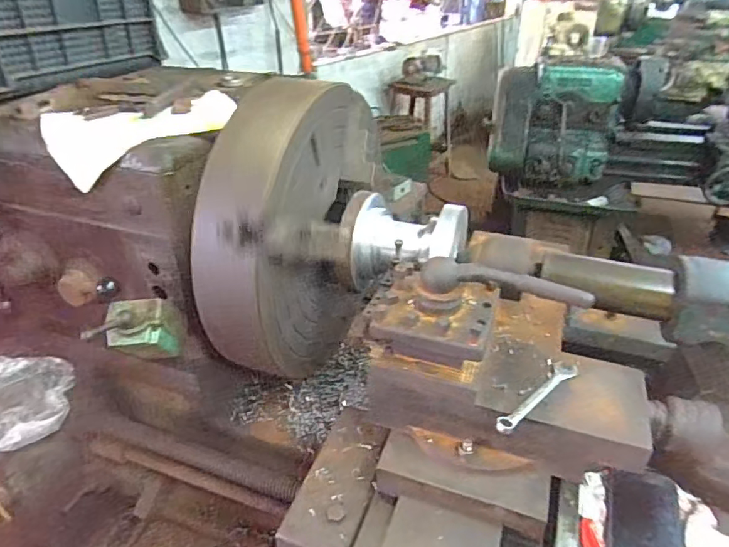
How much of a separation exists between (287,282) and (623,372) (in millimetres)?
465

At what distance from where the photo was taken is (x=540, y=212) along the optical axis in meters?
2.42

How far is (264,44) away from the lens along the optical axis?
8.227 feet

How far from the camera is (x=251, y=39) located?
8.100 feet

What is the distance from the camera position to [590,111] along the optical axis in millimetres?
2165

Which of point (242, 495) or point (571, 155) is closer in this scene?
point (242, 495)

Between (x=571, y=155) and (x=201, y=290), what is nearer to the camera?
(x=201, y=290)

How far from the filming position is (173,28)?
7.086 feet

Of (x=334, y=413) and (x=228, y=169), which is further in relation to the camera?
(x=334, y=413)

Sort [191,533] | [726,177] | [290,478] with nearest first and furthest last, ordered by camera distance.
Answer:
[290,478], [191,533], [726,177]

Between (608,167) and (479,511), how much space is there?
2087mm

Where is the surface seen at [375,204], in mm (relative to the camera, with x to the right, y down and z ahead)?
(18, -114, 829)

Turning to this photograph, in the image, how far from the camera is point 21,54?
879 millimetres

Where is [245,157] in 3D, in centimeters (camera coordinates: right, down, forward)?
(-15.4, -15.0, 65.5)

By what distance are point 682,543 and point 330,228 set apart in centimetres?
58.8

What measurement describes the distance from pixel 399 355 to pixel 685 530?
0.40m

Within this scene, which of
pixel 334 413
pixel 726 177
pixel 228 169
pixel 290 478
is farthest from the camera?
pixel 726 177

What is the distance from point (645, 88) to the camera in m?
2.17

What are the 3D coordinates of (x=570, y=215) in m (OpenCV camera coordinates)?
(0.949, -0.267, 2.323)

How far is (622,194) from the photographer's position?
2.38 metres

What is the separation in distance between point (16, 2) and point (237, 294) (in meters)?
0.68

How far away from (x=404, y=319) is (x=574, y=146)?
196.8 cm

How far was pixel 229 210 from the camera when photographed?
64.4 centimetres
